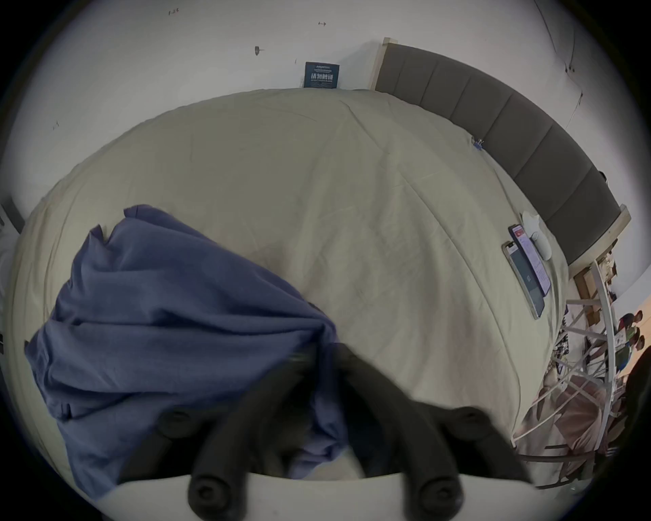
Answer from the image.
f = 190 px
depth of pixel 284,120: 31.2 cm.
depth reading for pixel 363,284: 16.1 cm.
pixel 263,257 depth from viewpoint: 15.7 cm.
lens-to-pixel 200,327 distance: 12.4 cm.
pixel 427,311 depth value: 15.8 cm.
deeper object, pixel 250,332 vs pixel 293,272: Pixel 293,272.
